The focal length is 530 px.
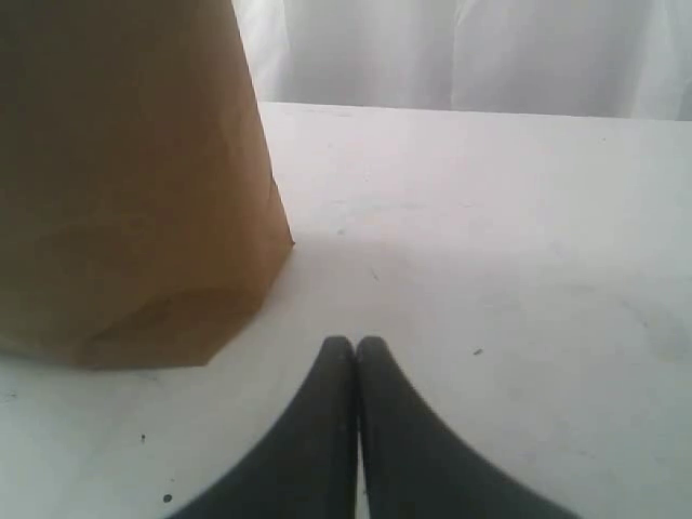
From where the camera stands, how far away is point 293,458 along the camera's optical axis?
0.237 ft

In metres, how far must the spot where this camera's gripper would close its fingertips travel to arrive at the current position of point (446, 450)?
0.048

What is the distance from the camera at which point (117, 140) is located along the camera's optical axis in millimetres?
240

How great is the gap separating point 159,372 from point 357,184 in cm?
28.2

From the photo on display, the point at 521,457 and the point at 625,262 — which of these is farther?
the point at 625,262

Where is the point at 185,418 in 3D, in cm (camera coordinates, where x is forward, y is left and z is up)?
(30.8, 9.1, -10.4)

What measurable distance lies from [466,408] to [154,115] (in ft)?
0.753

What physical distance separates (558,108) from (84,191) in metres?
0.646

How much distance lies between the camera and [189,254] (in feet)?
0.979

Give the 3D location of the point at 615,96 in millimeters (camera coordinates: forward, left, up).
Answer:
(693, -349, 181)

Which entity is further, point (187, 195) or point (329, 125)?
point (329, 125)

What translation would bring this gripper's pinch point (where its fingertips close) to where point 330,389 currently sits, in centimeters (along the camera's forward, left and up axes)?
(-2.8, 0.4, 0.7)

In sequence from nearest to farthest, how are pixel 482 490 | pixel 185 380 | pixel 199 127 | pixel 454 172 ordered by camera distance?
1. pixel 482 490
2. pixel 199 127
3. pixel 185 380
4. pixel 454 172

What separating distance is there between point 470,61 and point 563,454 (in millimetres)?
564

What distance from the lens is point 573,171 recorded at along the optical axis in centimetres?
55.2

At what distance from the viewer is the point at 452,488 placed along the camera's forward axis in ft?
0.208

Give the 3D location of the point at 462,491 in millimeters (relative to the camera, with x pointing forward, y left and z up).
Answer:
(63, -14, -30)

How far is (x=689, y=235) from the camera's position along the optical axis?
1.463 feet

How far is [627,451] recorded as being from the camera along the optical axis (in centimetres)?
28.3

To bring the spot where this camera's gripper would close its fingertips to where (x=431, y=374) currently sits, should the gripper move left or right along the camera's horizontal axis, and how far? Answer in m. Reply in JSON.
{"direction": "right", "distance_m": 0.052}

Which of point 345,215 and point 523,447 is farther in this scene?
point 345,215

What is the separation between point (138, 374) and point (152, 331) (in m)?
0.044

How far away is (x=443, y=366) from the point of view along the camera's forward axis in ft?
1.102

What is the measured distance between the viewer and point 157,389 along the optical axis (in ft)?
1.070

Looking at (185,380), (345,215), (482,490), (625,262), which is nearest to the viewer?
(482,490)

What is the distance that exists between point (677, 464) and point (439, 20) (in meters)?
0.590

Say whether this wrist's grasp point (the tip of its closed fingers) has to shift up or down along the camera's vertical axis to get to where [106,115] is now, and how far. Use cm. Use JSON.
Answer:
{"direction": "up", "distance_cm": 8.6}
